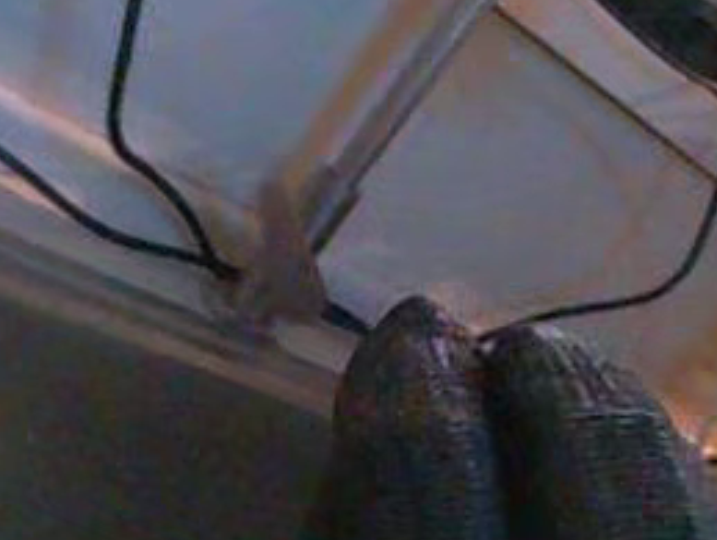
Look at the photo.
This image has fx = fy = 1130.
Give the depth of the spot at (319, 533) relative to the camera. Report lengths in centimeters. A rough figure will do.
7 centimeters
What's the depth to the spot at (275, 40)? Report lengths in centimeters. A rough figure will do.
55 centimeters
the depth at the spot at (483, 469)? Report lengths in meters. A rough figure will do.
0.07 meters
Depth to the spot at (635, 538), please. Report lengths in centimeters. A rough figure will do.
6 centimeters
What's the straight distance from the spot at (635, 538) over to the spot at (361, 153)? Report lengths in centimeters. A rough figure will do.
48 centimeters
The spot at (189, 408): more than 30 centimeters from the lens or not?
Yep
